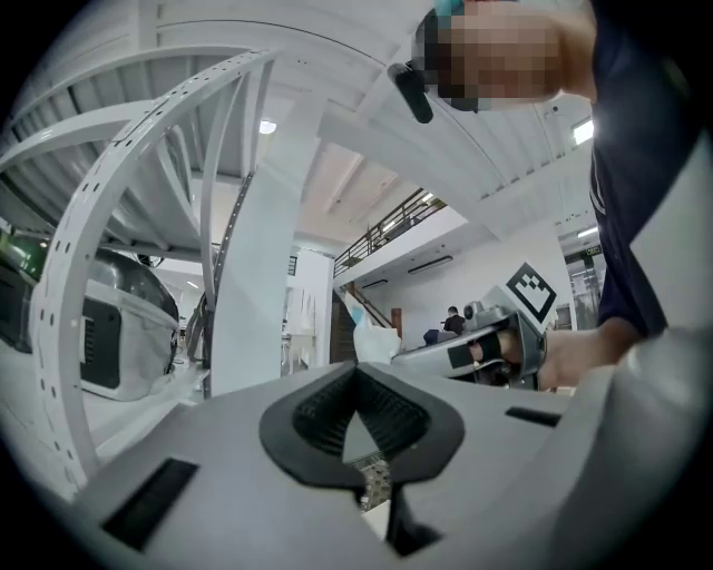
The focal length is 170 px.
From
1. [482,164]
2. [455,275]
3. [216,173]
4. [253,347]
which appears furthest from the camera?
[455,275]

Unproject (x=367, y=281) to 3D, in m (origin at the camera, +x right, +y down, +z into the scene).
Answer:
(0.326, -0.075, 5.178)

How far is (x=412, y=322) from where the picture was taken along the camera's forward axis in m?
4.248

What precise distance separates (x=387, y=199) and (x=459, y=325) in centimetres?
387.6

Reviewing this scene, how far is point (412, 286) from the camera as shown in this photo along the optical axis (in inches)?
174.23

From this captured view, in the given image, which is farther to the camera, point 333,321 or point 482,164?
point 333,321

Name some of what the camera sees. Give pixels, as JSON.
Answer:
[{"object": "bag", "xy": [377, 341]}]

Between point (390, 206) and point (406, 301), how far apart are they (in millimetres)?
2709

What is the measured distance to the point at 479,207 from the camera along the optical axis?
2019 millimetres

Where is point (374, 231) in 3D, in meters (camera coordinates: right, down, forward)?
(0.545, -1.571, 4.860)

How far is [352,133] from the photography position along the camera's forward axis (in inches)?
41.34

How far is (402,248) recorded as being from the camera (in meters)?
3.387

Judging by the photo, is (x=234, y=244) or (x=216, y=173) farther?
(x=216, y=173)

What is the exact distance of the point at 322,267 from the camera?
10.046ft

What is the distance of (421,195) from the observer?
336.6 centimetres

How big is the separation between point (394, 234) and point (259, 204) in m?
3.767

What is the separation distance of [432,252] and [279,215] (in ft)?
12.145

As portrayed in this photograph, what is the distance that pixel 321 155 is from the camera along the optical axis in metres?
3.742
